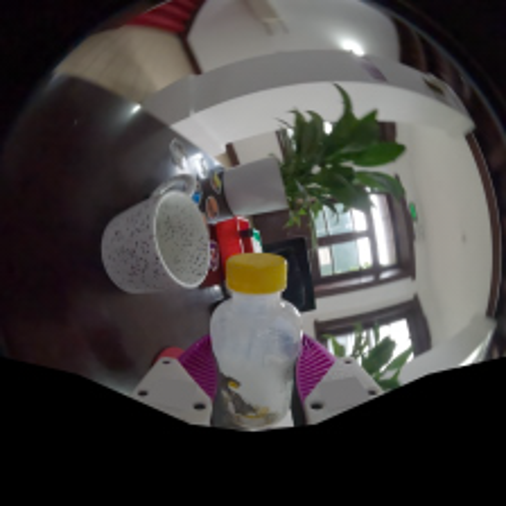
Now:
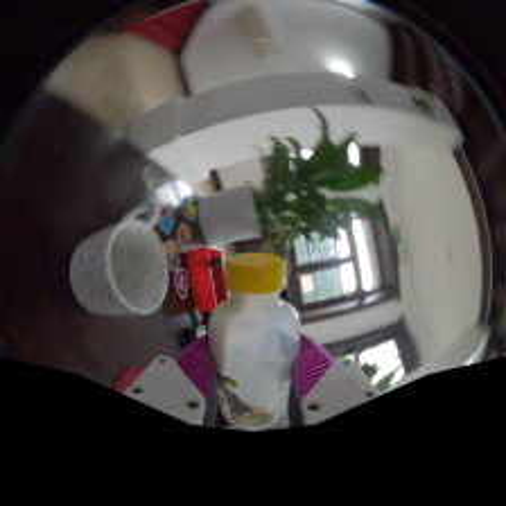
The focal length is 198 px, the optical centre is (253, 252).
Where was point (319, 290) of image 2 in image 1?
[336, 263]
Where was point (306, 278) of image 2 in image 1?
[323, 251]
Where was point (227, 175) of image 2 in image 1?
[242, 148]
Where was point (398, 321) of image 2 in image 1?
[413, 299]
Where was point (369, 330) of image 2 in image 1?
[384, 307]
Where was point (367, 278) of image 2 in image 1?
[383, 254]
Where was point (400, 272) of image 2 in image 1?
[416, 249]
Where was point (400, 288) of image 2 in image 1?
[415, 266]
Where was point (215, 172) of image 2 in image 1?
[231, 146]
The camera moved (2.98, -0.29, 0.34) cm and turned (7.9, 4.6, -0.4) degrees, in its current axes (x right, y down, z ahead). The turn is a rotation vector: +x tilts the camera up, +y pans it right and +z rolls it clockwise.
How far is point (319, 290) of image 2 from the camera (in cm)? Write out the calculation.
Match in image 1: (336, 263)
Lens distortion: too large to triangulate
Depth by eye ≈ 362.4 cm
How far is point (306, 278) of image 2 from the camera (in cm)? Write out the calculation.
Match in image 1: (323, 251)
Lens distortion: small
Without the rotation = (323, 251) rotated by (-7.9, -4.6, 0.4) degrees = (306, 279)
Disparity in y = 279 - 278 = 1 px, too small to triangulate
Depth by eye ≈ 367.8 cm
